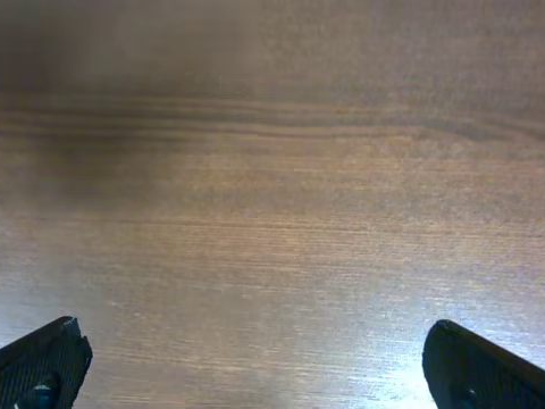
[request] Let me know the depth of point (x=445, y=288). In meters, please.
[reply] 0.277 m.
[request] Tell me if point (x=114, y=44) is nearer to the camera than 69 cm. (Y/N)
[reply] Y.
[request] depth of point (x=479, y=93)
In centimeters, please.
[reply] 29.7 cm.
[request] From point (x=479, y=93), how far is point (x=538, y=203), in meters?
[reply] 0.095 m.
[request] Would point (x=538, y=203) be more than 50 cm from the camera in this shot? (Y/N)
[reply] N.
